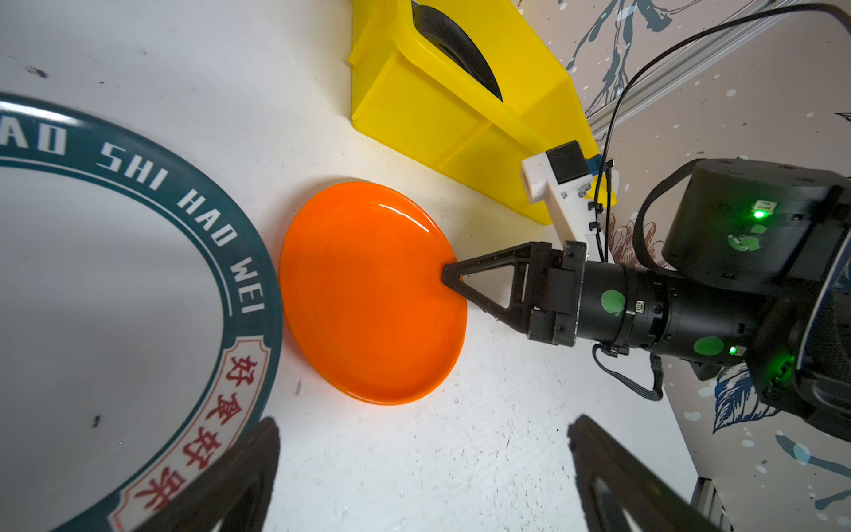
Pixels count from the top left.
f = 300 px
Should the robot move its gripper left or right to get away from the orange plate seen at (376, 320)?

right

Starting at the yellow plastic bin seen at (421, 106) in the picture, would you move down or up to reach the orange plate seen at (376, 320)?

down

